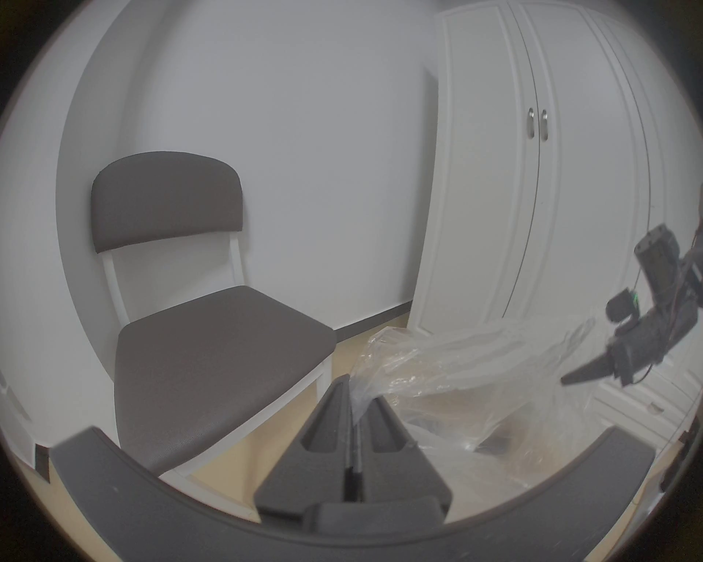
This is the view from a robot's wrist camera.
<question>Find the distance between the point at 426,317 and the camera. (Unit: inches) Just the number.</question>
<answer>33</answer>
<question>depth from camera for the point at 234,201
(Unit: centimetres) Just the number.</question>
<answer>44</answer>
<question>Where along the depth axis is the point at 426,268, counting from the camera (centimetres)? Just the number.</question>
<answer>80</answer>
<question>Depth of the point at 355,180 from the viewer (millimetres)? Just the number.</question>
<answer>711</answer>
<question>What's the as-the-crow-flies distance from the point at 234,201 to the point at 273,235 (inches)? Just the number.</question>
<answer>7</answer>
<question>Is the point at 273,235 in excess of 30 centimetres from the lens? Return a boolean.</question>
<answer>true</answer>
